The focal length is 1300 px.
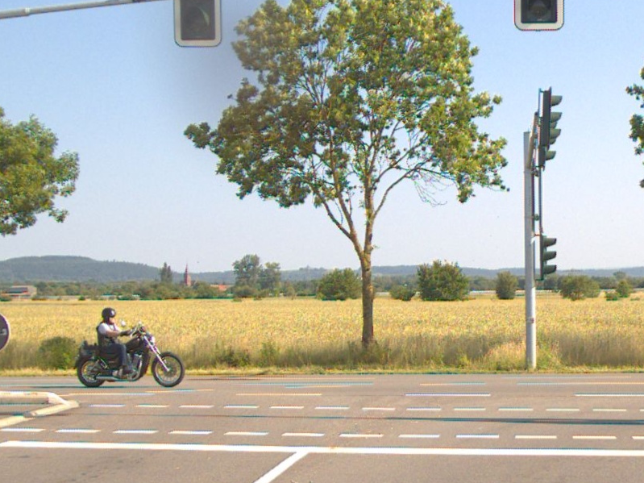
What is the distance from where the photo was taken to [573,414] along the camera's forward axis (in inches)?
703

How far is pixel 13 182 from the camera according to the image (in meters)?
44.6

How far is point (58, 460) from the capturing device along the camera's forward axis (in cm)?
1302

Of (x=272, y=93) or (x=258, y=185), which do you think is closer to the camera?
(x=272, y=93)

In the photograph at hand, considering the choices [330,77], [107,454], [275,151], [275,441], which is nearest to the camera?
[107,454]

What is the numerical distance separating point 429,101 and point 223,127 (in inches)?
267

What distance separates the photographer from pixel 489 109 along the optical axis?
144 ft

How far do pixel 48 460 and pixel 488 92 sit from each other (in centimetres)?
3023

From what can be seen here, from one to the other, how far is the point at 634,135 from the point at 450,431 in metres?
30.6

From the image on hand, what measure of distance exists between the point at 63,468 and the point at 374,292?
31894mm

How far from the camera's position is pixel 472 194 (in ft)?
148

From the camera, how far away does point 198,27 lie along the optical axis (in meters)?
18.1

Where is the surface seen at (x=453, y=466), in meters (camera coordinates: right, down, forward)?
(1.26, 2.08, 12.50)

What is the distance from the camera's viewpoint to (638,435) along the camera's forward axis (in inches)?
587

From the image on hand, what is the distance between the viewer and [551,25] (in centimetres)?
1684

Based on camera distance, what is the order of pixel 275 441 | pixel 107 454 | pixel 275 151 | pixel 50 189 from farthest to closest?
pixel 50 189 > pixel 275 151 > pixel 275 441 > pixel 107 454

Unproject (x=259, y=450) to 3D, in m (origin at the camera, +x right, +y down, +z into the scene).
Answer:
(-0.66, 2.11, 13.86)

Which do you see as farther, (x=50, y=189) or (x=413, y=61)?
(x=50, y=189)

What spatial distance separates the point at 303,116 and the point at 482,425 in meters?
29.1

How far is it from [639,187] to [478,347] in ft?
26.1

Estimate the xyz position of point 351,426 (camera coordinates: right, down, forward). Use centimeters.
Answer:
(38, 222, 1637)

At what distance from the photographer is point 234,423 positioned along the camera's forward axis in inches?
664

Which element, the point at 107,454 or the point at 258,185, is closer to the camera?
the point at 107,454
